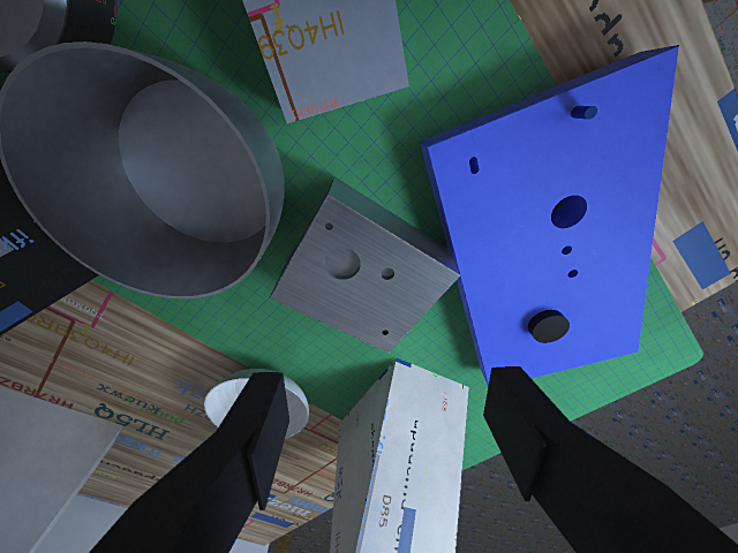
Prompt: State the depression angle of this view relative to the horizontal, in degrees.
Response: 59

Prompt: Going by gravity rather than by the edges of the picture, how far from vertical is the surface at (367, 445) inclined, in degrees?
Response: 0

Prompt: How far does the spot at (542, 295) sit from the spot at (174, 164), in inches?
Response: 9.6

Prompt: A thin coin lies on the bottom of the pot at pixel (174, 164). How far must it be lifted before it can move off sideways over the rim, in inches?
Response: 2.1

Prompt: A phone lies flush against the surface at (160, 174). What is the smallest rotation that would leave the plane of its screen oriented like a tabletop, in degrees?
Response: 0

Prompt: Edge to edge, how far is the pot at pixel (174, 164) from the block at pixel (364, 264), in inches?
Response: 0.5

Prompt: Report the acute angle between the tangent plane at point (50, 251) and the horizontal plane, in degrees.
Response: 39

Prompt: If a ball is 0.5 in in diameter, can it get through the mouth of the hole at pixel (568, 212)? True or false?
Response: True

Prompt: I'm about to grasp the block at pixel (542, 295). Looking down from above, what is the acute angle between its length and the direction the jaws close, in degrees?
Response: 69

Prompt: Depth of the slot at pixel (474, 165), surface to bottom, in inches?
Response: 0.2

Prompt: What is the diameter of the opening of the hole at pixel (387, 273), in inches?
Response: 0.3

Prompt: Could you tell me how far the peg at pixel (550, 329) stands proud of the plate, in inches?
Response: 0.3

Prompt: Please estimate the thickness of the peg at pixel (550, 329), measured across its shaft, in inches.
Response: 1.0

